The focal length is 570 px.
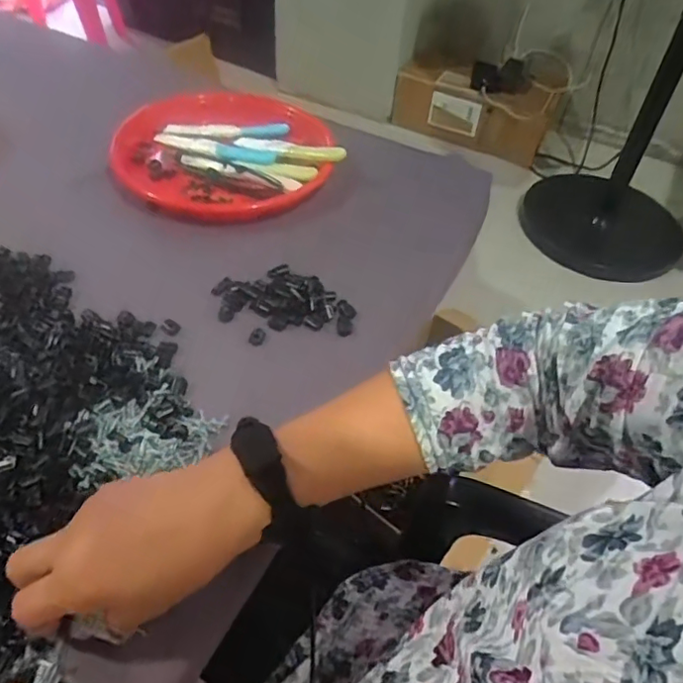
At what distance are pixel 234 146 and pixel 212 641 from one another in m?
0.55

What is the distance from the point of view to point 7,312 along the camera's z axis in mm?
499

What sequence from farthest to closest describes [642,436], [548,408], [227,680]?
1. [227,680]
2. [548,408]
3. [642,436]

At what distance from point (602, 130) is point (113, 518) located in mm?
2518

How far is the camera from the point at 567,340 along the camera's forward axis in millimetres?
311

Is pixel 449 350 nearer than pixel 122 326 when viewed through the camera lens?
Yes

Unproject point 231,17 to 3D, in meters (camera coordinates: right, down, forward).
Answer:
(-0.403, -1.184, 2.069)

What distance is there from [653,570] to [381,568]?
1.008 feet

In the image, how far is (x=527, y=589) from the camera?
0.27 metres

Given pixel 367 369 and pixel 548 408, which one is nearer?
pixel 548 408

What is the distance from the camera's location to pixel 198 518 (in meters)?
0.30

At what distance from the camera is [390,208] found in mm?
715

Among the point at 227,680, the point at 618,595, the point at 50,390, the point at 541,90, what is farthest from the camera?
the point at 541,90

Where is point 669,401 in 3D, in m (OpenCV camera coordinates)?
(0.151, 0.028, 0.261)

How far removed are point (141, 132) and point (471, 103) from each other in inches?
58.19

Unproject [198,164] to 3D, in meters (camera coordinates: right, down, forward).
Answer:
(-0.168, -0.207, 0.663)

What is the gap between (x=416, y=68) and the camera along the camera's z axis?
1.94 metres

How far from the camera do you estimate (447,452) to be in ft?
1.10

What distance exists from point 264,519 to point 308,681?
0.20 m

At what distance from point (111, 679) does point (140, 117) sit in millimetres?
628

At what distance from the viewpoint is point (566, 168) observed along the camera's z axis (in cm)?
190.5

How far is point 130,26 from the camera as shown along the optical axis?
2.30 metres

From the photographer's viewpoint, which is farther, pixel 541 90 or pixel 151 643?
pixel 541 90
